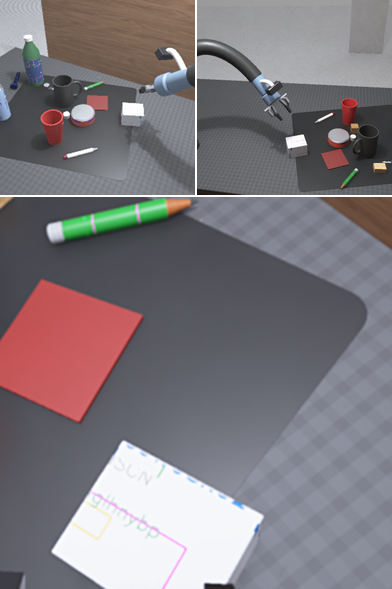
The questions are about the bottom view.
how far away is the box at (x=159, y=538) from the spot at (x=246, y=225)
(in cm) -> 23.1 cm
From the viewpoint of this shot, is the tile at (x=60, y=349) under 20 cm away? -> No
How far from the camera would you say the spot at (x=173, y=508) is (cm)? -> 22.6 cm
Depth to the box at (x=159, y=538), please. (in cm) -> 22.0 cm
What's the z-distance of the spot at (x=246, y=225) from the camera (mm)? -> 364 mm
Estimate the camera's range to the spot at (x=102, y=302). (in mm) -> 342 mm
